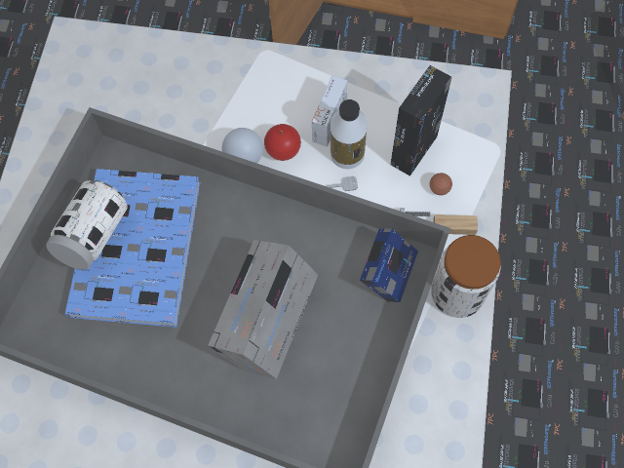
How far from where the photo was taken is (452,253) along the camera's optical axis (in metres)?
1.13

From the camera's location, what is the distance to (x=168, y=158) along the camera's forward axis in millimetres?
1353

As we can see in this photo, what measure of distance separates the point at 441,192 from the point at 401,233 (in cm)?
9.3

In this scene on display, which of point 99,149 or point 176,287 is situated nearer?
point 176,287

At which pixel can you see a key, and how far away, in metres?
(346, 183), 1.329 metres

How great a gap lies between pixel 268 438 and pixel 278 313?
0.18m

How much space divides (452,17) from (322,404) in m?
1.59

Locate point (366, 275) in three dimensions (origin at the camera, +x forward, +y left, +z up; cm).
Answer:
(120.8, -8.0, -6.1)

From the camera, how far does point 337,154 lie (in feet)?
4.29

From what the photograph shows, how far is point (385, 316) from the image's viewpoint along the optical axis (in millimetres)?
1244

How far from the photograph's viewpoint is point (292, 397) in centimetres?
120.0

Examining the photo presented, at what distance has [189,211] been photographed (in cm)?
129.3

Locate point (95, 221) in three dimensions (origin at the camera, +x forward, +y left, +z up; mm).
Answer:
(1204, 318, 18)

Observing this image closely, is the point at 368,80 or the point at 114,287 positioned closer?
the point at 114,287

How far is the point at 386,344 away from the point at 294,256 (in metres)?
0.19

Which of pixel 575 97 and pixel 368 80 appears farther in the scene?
pixel 575 97

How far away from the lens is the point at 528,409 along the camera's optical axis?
81.52 inches

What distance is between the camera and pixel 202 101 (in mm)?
1396
